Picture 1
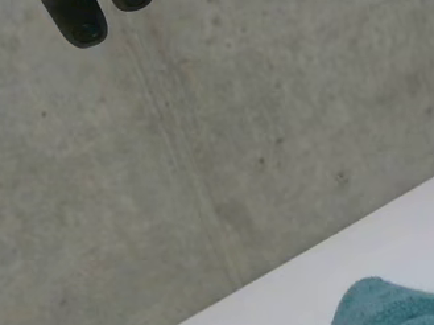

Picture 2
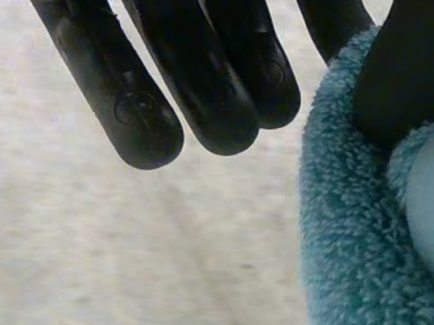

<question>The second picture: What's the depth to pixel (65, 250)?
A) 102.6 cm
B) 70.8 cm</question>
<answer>B</answer>
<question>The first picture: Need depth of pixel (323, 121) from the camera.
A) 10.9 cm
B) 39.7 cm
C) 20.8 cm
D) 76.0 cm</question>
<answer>D</answer>
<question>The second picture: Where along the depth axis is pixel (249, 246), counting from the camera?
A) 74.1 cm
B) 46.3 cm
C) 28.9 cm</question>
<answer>A</answer>
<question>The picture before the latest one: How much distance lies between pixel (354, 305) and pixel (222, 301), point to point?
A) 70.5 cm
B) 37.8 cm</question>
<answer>B</answer>
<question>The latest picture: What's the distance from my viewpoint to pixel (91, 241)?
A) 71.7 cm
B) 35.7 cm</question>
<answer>A</answer>
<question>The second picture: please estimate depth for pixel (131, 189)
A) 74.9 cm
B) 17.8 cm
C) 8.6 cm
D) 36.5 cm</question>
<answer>A</answer>
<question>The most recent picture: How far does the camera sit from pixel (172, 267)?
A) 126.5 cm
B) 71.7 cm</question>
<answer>B</answer>
